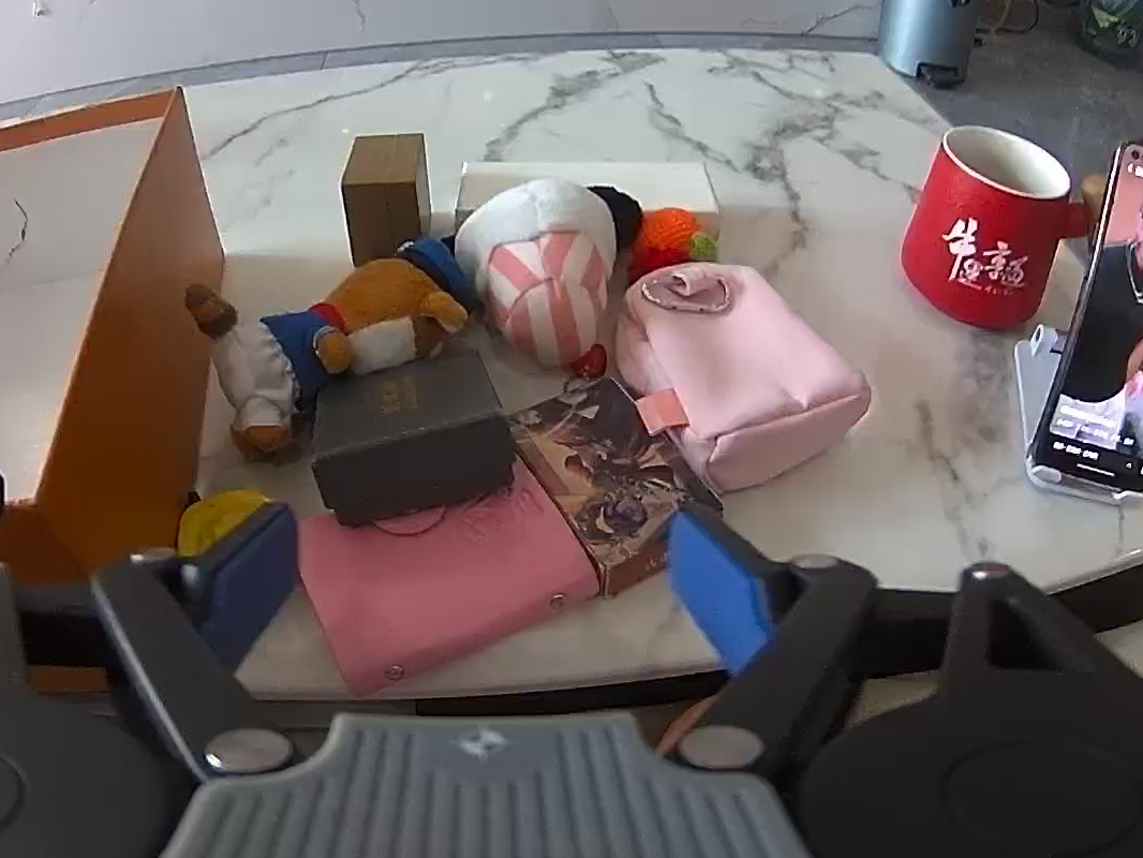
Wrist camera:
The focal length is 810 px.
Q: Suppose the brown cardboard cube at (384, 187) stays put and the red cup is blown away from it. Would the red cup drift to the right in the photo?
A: Yes.
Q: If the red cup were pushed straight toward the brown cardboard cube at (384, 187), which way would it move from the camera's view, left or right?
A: Left.
